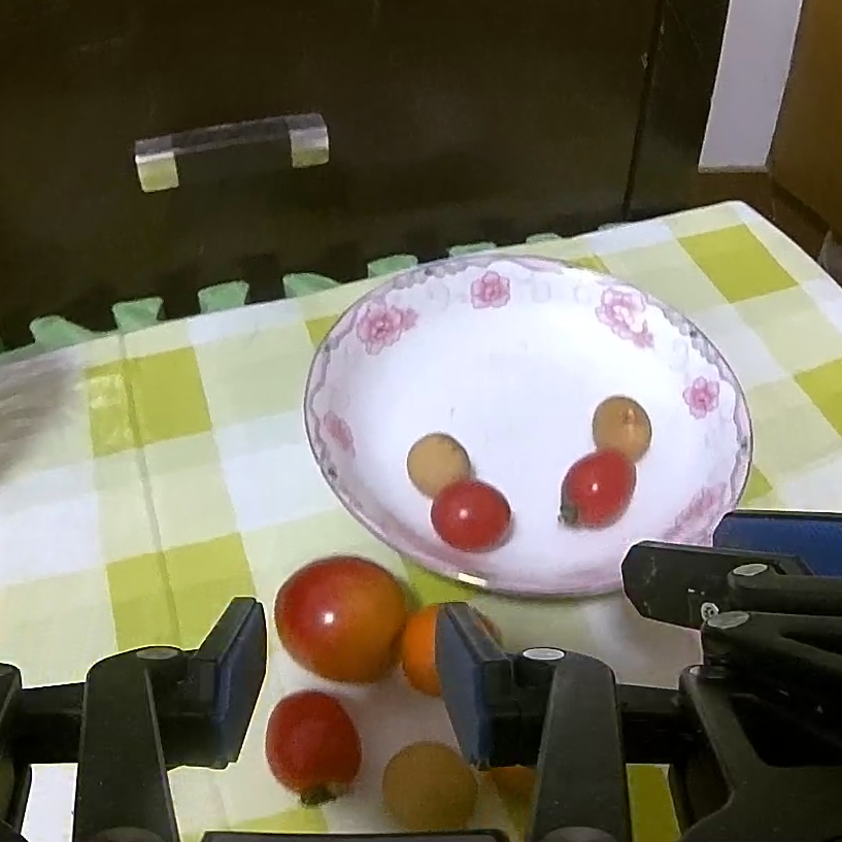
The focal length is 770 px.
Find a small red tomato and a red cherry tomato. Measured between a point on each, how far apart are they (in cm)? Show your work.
Small red tomato: at (596, 492), depth ≈ 27.8 cm
Red cherry tomato: at (470, 510), depth ≈ 27.0 cm
Difference across the image ≈ 4.9 cm
Depth difference = 27.8 - 27.0 = 0.8 cm
Straight-line distance = sqrt(difference across the image^2 + depth difference^2) = sqrt(4.9^2 + 0.8^2) = 5.0 cm
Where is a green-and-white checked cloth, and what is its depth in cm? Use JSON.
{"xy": [127, 482], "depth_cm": 32.0}
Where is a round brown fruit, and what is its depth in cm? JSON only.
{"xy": [430, 789], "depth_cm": 21.6}
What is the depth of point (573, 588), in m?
0.248
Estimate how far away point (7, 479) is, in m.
0.319
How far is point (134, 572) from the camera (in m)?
0.290
